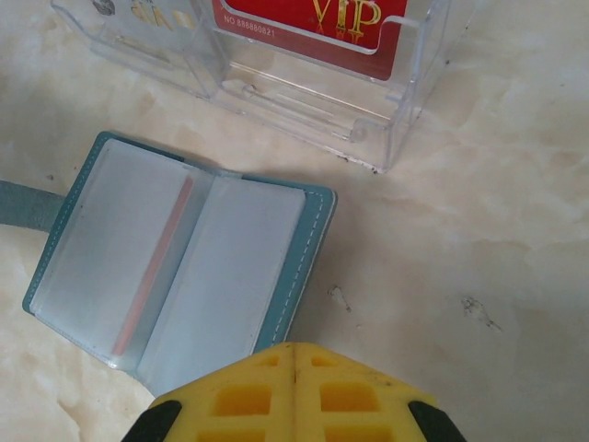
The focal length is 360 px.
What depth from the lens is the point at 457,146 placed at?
14.8cm

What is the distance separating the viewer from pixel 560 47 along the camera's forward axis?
0.145 metres

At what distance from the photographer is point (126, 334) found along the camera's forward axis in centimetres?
16.1

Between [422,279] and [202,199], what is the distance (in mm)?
100

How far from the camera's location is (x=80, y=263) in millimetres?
177

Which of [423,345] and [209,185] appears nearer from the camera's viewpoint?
[423,345]

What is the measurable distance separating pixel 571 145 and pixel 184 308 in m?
0.166

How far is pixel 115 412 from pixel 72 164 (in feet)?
0.442

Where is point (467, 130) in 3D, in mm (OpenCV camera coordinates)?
(71, -39, 148)

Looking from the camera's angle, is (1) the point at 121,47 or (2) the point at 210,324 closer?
(2) the point at 210,324

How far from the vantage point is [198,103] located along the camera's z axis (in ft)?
0.620

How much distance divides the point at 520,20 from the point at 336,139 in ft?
0.299

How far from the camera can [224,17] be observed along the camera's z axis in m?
0.156

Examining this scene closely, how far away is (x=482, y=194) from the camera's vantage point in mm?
141

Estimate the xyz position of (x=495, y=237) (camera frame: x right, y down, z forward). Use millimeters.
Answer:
(77, 5, 137)

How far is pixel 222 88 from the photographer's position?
0.612 ft

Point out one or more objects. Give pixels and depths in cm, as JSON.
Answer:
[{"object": "red VIP credit card", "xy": [313, 22], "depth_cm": 13.5}]

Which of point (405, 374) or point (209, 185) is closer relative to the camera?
point (405, 374)
